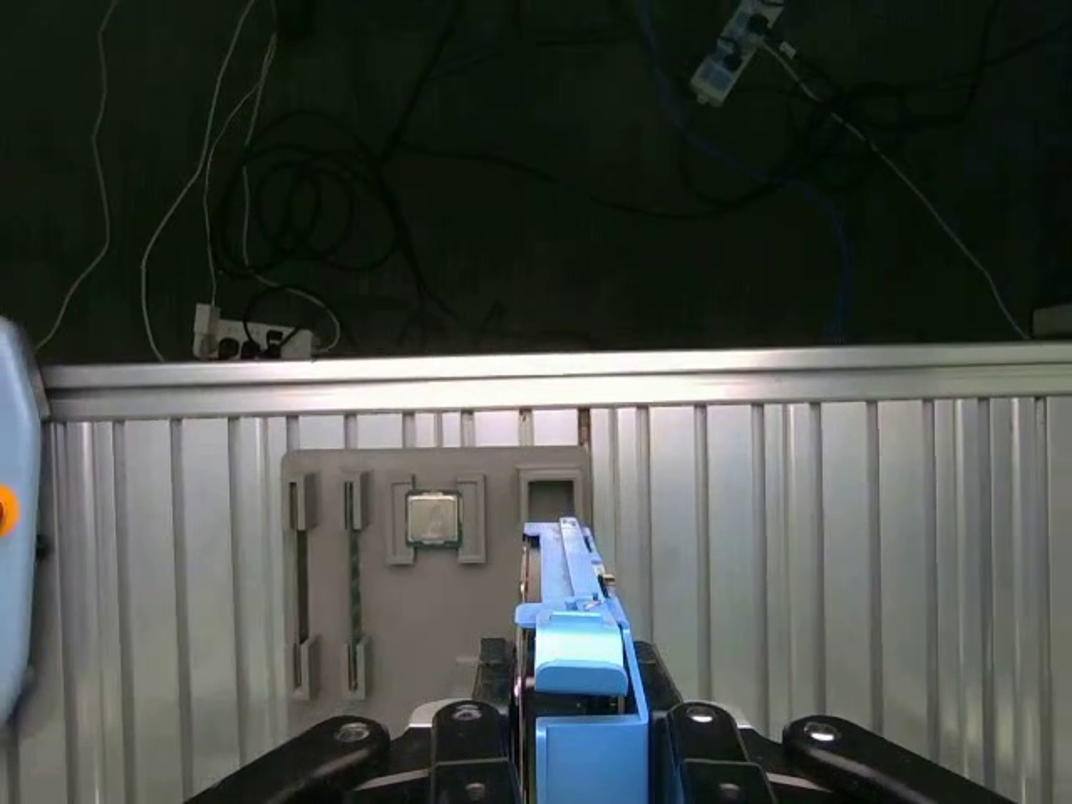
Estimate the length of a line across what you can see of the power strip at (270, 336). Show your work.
True size ≈ 21.8 cm
Endpoints: (194, 331), (313, 339)
Apparent size = √((313 − 194)² + (339 − 331)²) = 119 px
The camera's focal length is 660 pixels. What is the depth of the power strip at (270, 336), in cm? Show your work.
Depth = focal length × true size ÷ apparent size = 660 × 21.8 ÷ 119 = 120.9 cm
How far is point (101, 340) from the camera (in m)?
1.276
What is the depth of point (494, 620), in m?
0.445
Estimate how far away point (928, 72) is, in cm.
128.0
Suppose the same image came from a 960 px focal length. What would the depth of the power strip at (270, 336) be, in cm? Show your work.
Depth = focal length × true size ÷ apparent size = 960 × 21.8 ÷ 119 = 175.9 cm
